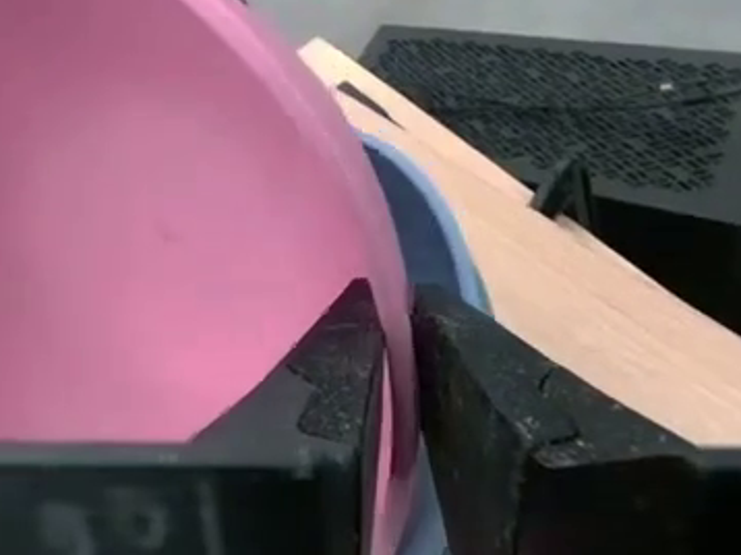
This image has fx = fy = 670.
Q1. The blue-grey bowl @ <423, 232>: left or right of the hand?
A1. Going by the photo, right.

Q2. what's the forward distance to the blue-grey bowl @ <423, 232> from the fingertips along the tool axis
Use centimetres.
A2. Close to 7cm.

